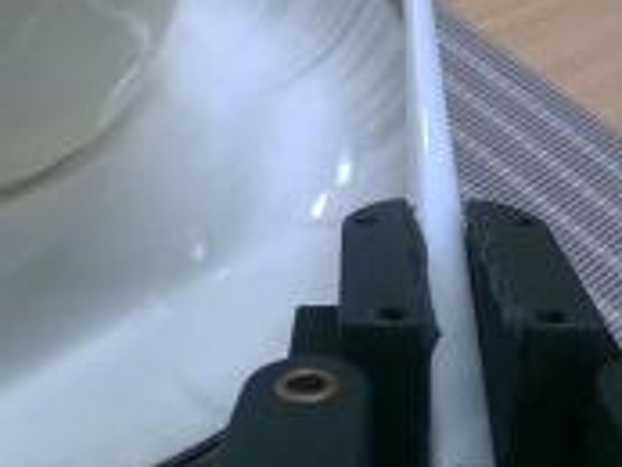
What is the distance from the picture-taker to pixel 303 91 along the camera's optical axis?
0.638 feet

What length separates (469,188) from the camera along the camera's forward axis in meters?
0.191

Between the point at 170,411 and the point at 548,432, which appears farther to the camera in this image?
the point at 170,411

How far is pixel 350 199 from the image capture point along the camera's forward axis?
0.560 feet

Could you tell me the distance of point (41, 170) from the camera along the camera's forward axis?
6.35 inches

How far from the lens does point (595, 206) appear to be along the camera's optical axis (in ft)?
0.620

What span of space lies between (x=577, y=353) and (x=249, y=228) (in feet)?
0.338

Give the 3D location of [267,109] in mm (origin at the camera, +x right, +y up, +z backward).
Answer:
(-10, 30, -194)

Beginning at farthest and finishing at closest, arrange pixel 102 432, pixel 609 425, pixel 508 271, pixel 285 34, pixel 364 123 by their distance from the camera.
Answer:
pixel 285 34 → pixel 364 123 → pixel 102 432 → pixel 508 271 → pixel 609 425

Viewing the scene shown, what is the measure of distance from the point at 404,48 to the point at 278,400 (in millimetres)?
120

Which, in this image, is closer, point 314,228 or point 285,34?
point 314,228

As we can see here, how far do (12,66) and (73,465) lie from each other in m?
0.064

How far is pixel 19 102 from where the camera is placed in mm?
133

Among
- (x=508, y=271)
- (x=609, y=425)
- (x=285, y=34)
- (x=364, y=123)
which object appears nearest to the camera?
(x=609, y=425)

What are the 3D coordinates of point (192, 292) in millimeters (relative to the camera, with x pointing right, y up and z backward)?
(-23, -12, -161)

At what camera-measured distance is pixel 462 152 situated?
198 mm

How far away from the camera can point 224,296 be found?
0.523ft

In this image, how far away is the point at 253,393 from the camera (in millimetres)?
75

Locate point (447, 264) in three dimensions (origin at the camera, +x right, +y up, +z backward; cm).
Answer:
(1.9, -0.4, -10.9)

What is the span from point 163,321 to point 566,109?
0.125 meters

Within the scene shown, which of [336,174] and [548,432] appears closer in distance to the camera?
[548,432]

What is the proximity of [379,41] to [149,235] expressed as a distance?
69mm

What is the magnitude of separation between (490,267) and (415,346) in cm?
1.9
